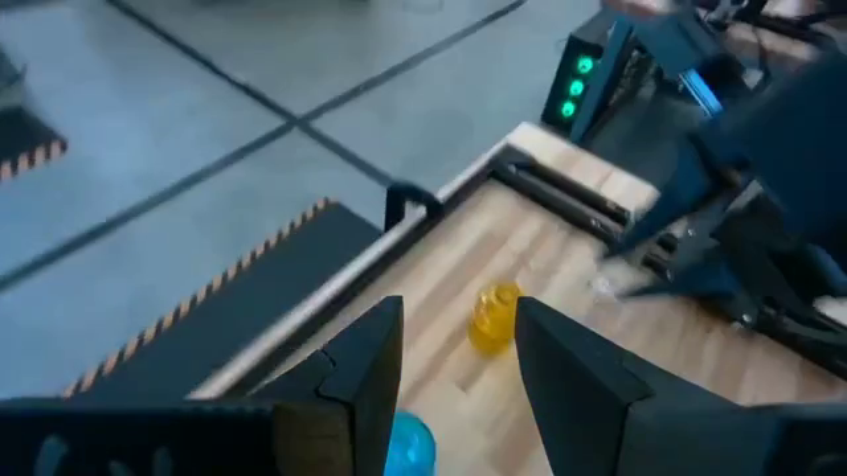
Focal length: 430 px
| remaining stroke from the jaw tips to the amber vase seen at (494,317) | 343 mm. |
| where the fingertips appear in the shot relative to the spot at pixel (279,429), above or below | Above. |
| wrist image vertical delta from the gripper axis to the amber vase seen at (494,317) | Down 199 mm. |
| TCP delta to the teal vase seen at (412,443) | Left 23 mm, down 235 mm, forward 191 mm. |
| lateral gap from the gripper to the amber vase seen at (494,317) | Right 68 mm. |
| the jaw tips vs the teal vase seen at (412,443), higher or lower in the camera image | Higher. |
